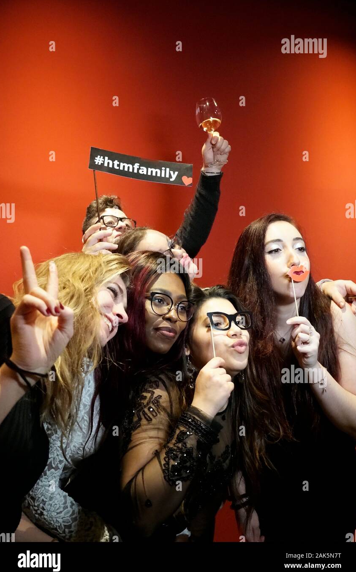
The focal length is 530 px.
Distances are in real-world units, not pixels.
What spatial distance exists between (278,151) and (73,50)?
140 centimetres

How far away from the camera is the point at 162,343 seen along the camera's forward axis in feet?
5.76

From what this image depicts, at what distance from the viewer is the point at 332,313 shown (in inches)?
85.9

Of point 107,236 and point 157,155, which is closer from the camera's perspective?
point 107,236

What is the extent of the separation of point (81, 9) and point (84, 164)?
927mm

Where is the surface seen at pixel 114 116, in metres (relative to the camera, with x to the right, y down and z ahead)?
(-0.38, -1.01, 3.15)

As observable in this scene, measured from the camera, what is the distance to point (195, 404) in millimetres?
1518

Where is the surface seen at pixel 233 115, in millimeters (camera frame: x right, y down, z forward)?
(352, -1087, 3369)

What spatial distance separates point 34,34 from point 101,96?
0.50 m

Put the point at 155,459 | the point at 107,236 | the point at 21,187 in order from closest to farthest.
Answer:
1. the point at 155,459
2. the point at 107,236
3. the point at 21,187

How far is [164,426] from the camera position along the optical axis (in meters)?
1.54

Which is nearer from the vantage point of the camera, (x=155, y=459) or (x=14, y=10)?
(x=155, y=459)

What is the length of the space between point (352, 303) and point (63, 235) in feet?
5.31

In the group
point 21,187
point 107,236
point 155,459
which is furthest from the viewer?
point 21,187

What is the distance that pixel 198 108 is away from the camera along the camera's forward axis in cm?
240

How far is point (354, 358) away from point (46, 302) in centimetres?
138

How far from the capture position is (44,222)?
2.96 meters

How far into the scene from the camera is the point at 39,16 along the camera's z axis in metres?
3.03

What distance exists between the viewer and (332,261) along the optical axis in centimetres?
349

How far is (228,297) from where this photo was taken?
1.93 metres

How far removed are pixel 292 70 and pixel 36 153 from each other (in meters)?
1.77

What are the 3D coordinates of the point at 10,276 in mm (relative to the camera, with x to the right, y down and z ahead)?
(-915, -51, 2889)
